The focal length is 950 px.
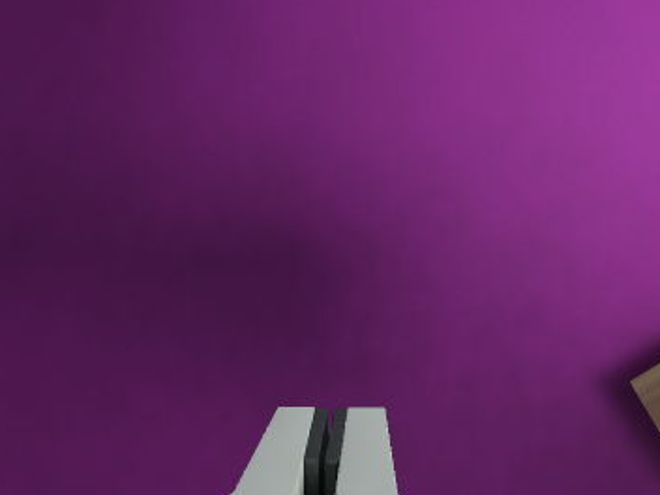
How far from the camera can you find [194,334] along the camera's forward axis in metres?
0.247

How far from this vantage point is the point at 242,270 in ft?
0.795

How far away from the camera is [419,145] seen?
23.1 cm

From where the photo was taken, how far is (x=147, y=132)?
0.238 metres

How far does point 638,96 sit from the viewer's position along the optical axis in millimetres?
223

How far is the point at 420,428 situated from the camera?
0.806ft

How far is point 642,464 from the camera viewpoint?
0.791 ft
